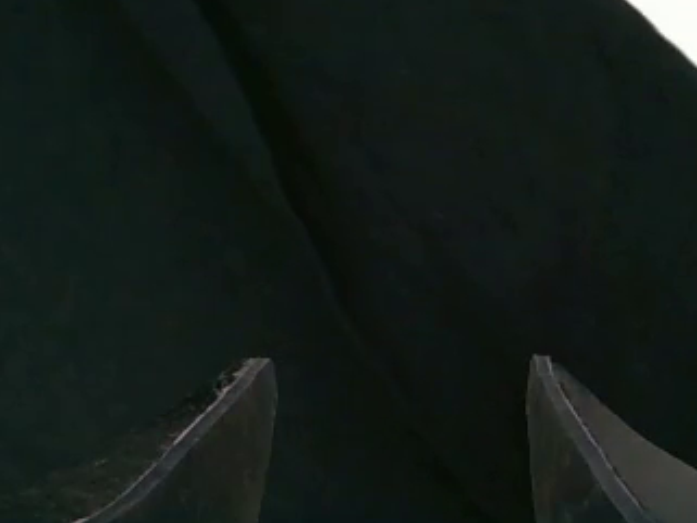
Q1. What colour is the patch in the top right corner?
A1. White

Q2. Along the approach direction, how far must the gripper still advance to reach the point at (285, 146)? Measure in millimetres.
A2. approximately 132 millimetres

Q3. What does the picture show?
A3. A close-up of dark, creased material that looks like fabric, with two gripper fingers at the bottom and a small bright patch in the top right corner.

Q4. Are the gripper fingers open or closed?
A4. Open

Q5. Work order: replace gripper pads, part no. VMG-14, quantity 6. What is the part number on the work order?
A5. VMG-14

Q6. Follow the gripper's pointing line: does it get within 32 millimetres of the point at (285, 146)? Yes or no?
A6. no

